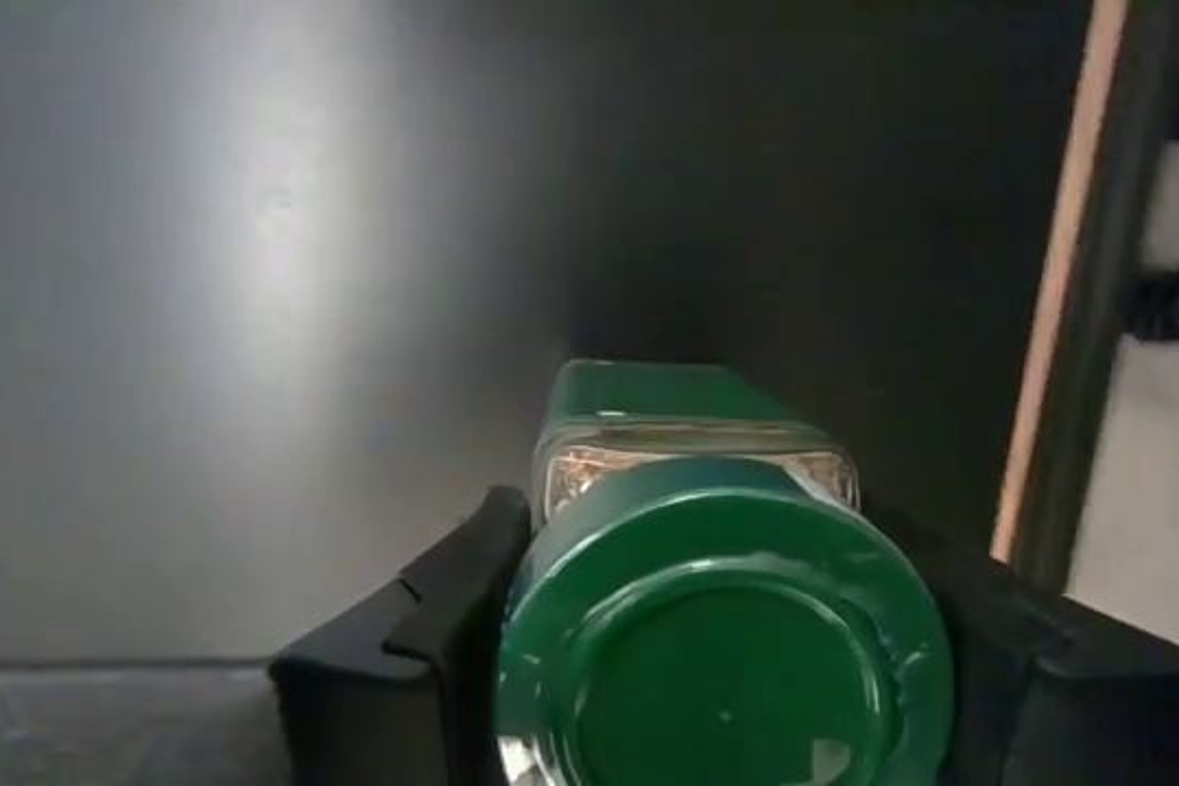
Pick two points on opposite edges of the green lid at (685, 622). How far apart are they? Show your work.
Real span ≈ 4.0 cm
Endpoints: (507, 622), (939, 622)
Span in the image = 939 - 507 = 432 px
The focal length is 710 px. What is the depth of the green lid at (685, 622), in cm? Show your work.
Distance = focal length · real span / span in the image = 710 · 4.0 / 432 = 6.6 cm
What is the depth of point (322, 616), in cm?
18.2
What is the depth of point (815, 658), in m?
0.07
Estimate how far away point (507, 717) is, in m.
0.06
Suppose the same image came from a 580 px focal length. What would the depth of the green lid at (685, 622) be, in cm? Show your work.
Distance = focal length · real span / span in the image = 580 · 4.0 / 432 = 5.4 cm
